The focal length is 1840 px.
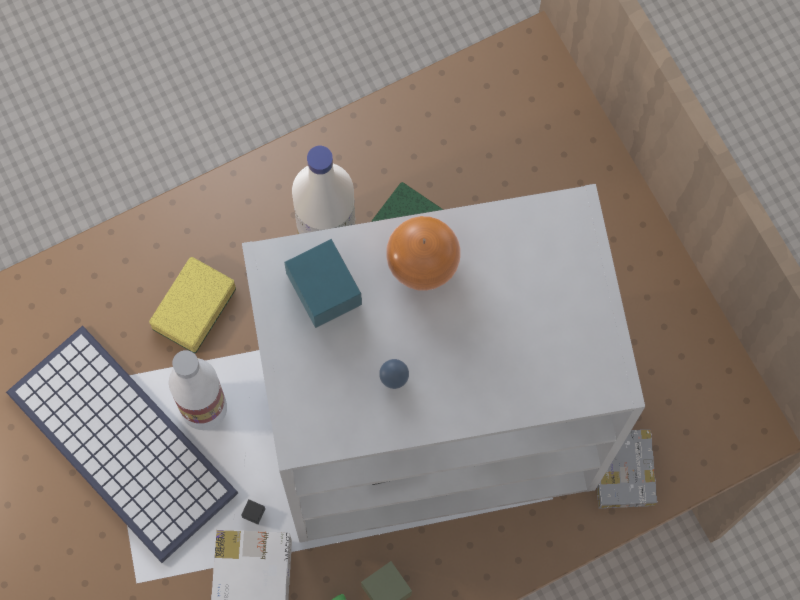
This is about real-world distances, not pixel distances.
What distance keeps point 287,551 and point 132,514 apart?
21.0 cm

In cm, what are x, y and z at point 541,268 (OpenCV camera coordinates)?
(14.9, -3.3, 193.7)

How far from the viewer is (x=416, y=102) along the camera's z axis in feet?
8.190

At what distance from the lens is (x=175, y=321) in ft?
7.776

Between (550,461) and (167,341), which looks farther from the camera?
(167,341)

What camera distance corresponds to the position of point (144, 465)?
92.05 inches

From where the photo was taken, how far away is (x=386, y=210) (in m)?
2.415

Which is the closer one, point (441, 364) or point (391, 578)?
point (441, 364)

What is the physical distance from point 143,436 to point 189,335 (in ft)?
0.464

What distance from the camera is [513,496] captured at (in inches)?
91.86

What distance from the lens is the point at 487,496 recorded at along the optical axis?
233.3cm

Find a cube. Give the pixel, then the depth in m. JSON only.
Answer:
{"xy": [386, 584], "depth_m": 2.268}

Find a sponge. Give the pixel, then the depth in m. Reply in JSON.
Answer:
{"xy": [193, 305], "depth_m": 2.376}

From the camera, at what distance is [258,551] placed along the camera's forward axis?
2260 millimetres

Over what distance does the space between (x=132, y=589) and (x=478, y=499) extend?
17.67 inches

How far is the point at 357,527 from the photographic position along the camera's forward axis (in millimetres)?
2321

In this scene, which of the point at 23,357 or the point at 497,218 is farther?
the point at 23,357

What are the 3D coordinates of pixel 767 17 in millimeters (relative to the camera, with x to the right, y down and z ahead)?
(665, -511, 3335)

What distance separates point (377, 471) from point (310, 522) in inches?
12.52
